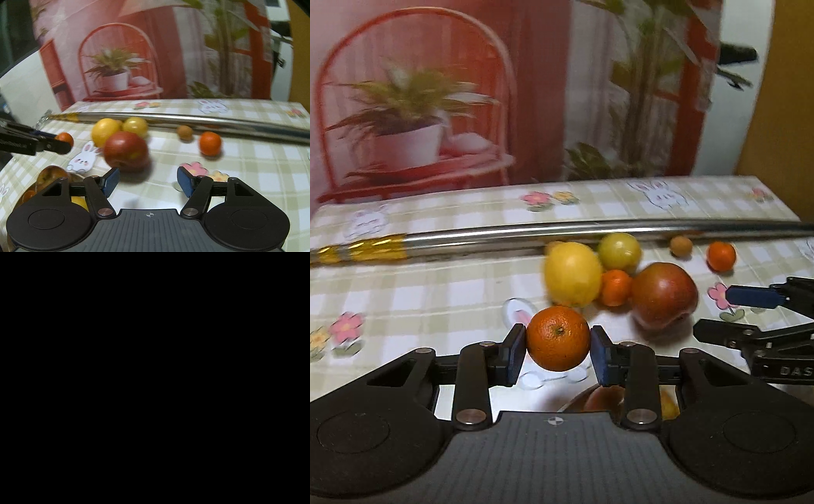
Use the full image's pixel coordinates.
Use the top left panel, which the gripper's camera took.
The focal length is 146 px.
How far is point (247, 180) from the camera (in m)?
0.170
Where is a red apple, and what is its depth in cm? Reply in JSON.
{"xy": [126, 151], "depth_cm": 20.9}
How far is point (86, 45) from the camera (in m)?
0.609
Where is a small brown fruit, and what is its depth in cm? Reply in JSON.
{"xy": [185, 132], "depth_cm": 26.8}
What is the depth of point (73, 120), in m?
0.468
